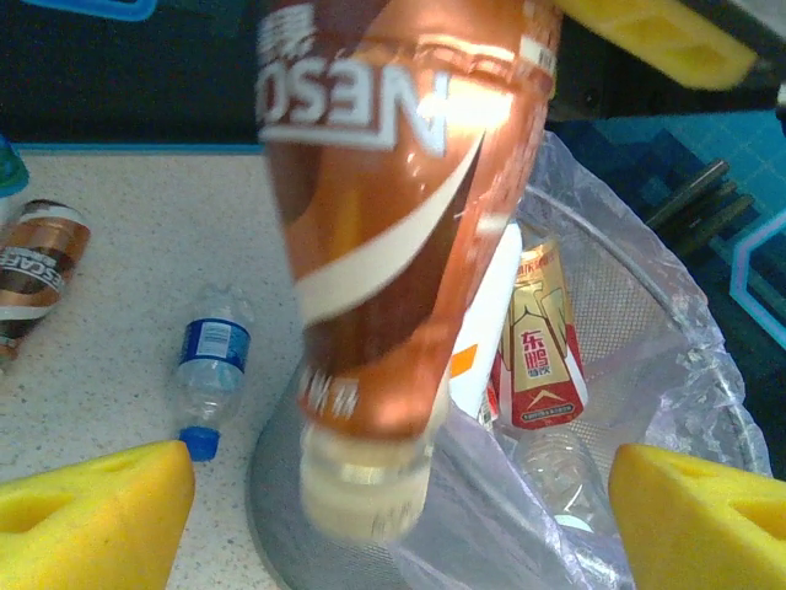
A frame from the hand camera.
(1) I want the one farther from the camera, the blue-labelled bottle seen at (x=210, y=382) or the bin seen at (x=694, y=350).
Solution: The blue-labelled bottle is further away.
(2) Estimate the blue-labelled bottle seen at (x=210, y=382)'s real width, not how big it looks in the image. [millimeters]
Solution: Approximately 58 millimeters.
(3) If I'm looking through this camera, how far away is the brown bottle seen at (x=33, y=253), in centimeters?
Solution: About 37.4 centimeters from the camera.
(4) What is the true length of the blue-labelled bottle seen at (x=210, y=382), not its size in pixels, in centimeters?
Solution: I'd guess 15.2 centimeters.
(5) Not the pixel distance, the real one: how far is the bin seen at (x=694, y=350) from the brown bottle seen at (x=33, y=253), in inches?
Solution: About 19.4 inches apart.
